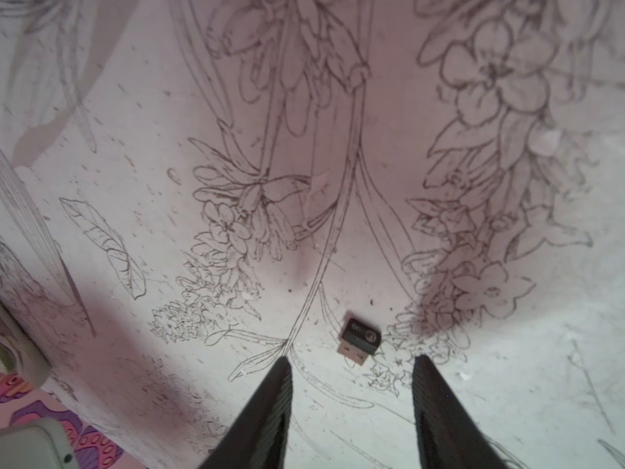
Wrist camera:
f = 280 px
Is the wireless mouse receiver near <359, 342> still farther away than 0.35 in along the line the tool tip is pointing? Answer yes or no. yes
